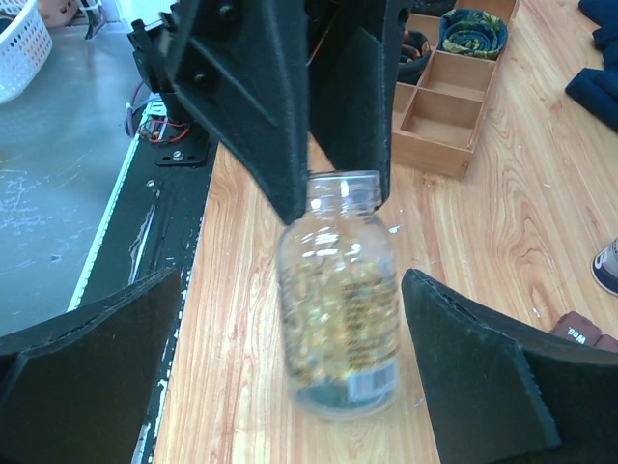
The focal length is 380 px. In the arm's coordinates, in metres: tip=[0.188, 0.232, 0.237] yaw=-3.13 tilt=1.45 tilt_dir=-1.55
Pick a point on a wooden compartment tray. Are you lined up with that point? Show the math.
Wooden compartment tray: at (438, 113)
Where the gripper would land if lowered vertically: (289, 279)
Offset right in the picture ≈ 0.168 m
Offset up in the picture ≈ 0.331 m
Picture right, in the arm's axes = (cos(yaw), sin(yaw)) = (cos(-3.13), sin(-3.13)) = (-1.000, -0.012)
Picture up, in the arm's axes = (-sin(yaw), cos(yaw)) = (0.012, -1.000)
Move = offset right · picture right + offset up · picture up = 0.168 · (-1.000, -0.012) + 0.331 · (0.012, -1.000) = (-0.164, -0.333) m
Target = tip + move = (0.188, 0.232) + (-0.164, -0.333) = (0.024, -0.101) m
Distance to move = √((-0.164)² + (-0.333)²) = 0.371 m
Lined up (within 0.02 m)? 0.371 ≥ 0.02, so no
